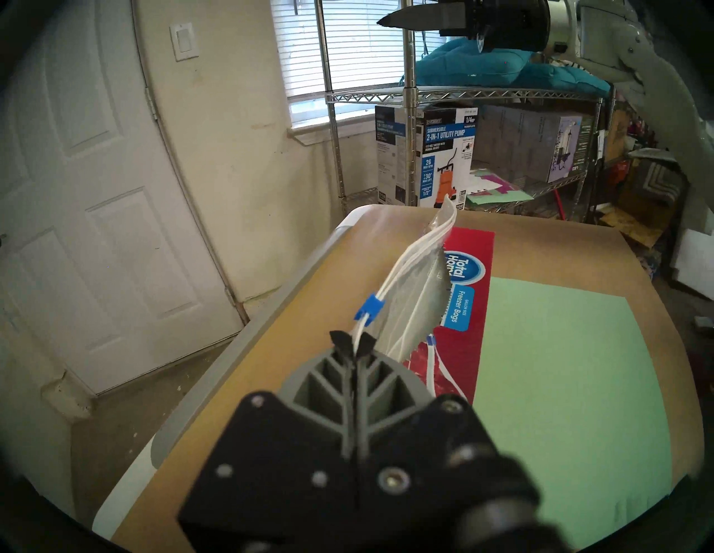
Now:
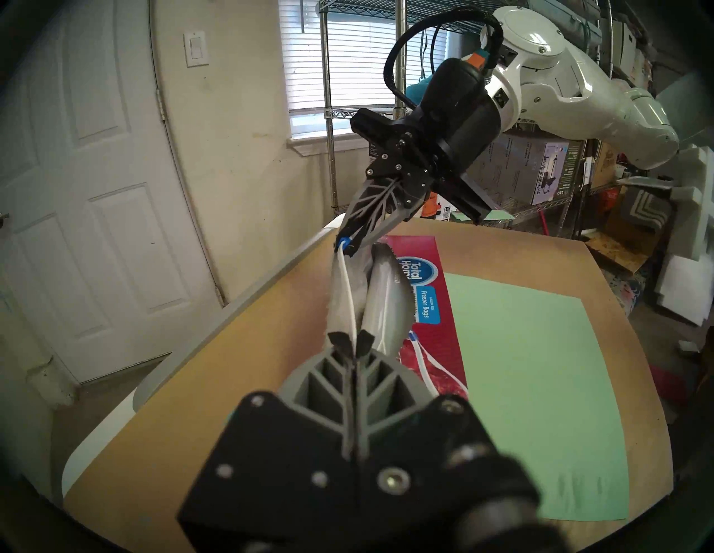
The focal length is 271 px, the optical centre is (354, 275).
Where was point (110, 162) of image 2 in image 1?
[105, 169]
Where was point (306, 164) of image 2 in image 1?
[309, 153]
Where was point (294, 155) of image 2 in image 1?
[297, 145]
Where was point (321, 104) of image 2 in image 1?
[322, 88]
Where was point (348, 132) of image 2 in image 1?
[351, 116]
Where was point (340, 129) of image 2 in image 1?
[342, 113]
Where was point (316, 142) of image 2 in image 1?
[319, 129]
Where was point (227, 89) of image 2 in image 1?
[221, 80]
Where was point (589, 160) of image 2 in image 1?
[602, 133]
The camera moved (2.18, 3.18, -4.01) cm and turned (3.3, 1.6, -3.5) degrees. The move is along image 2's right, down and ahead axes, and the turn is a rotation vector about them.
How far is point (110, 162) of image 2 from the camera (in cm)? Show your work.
In image 1: (105, 169)
Lens distortion: too large to triangulate
Depth ≈ 76.0 cm
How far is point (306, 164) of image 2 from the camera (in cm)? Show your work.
In image 1: (309, 153)
Lens distortion: small
With the camera's turn undone = (309, 153) rotated by (-3.3, -1.6, 3.5) degrees = (309, 168)
Disparity in y = 168 - 164 = 4 px, too small to triangulate
Depth ≈ 107.6 cm
